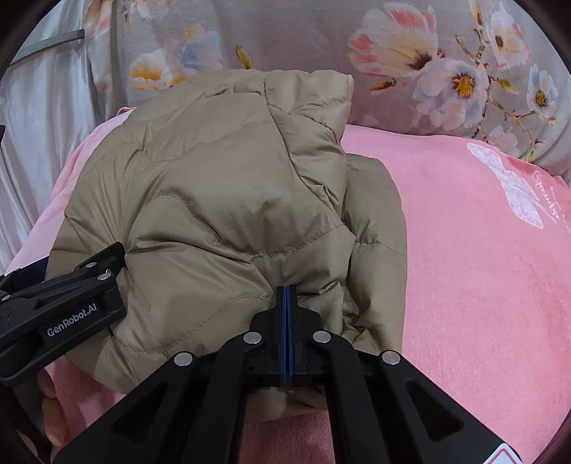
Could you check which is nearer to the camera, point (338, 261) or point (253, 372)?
point (253, 372)
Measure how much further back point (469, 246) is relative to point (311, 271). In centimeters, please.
6.3
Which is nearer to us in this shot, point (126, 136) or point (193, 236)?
point (193, 236)
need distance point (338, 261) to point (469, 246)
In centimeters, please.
17.4
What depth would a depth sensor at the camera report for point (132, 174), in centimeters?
11.9
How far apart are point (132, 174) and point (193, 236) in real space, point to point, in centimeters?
7.7
